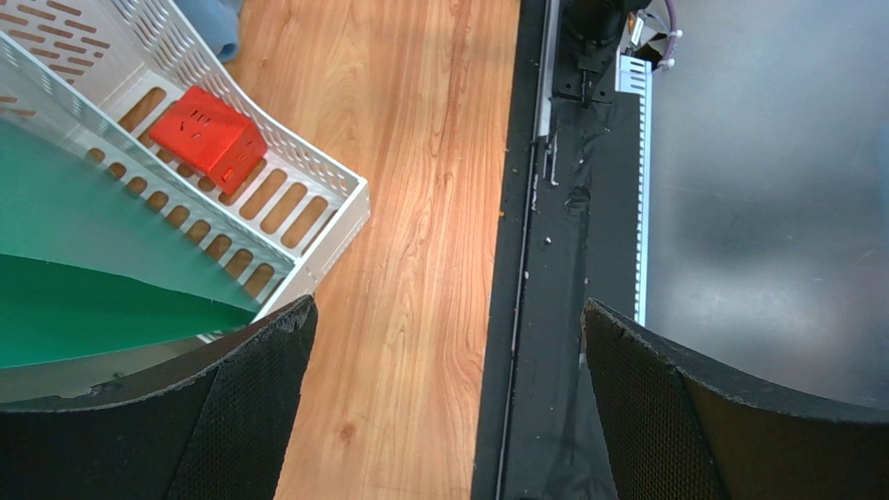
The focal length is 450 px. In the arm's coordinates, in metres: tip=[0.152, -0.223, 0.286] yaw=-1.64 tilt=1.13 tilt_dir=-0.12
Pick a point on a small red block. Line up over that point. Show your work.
Small red block: pixel (202, 130)
Spot straight below the gripper: (414, 349)
Offset right in the image ≈ -0.183 m
Offset up in the image ≈ 0.169 m
Image right, in the arm's axes = (cos(yaw), sin(yaw)) = (cos(-1.64), sin(-1.64)) = (-0.069, -0.998)
Image up, in the arm's axes = (-sin(yaw), cos(yaw)) = (0.998, -0.069)
Move = offset right × image right + offset up × image up = -0.183 × (-0.069, -0.998) + 0.169 × (0.998, -0.069) = (0.181, 0.171) m
New position = tip + move = (0.152, -0.223) + (0.181, 0.171) = (0.333, -0.052) m
Length of the move = √(0.181² + 0.171²) = 0.249 m
Lined up before moving (within 0.02 m)? 0.249 ≥ 0.02, so no
